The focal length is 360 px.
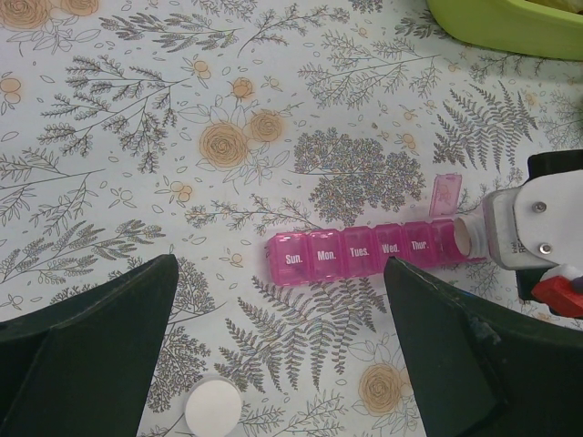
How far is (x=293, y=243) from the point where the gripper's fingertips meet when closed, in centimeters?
12.0

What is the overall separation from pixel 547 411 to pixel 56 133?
0.304 meters

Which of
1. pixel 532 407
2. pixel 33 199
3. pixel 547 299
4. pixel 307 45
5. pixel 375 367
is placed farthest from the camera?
pixel 307 45

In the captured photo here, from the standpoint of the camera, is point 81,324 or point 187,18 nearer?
point 81,324

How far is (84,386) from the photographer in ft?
0.269

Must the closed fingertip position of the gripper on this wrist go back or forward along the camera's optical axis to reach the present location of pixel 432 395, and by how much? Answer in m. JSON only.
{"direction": "back", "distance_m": 0.047}

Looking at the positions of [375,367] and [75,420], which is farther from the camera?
[375,367]

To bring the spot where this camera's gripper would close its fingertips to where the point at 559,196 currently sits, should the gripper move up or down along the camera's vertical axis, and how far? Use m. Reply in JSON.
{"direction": "up", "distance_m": 0.030}

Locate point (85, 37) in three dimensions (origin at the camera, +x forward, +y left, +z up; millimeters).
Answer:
(276, 156, 144)

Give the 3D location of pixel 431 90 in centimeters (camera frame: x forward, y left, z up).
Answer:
(36.5, -15.1, 13.5)

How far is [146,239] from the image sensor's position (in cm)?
26.2

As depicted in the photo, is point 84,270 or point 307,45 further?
point 307,45

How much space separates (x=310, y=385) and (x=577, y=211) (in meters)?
0.208

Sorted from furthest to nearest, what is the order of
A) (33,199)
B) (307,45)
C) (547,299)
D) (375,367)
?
(307,45), (375,367), (33,199), (547,299)

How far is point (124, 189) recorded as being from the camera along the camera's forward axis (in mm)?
264

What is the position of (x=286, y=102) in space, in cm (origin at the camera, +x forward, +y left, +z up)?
(31.5, -0.2, 10.5)

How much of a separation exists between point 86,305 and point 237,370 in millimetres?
195

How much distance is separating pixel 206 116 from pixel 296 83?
89 millimetres

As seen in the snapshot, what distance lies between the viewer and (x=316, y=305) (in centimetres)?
28.9

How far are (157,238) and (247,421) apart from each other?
149mm

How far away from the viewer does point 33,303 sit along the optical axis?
0.234m

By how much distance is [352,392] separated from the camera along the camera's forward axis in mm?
284

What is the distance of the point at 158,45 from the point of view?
0.292 metres

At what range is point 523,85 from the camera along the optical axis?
0.405 m

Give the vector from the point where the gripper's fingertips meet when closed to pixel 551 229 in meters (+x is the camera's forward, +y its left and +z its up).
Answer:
(0.017, -0.128, 0.014)

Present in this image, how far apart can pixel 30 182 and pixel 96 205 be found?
4.5 cm

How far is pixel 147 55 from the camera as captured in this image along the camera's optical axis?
0.287 meters
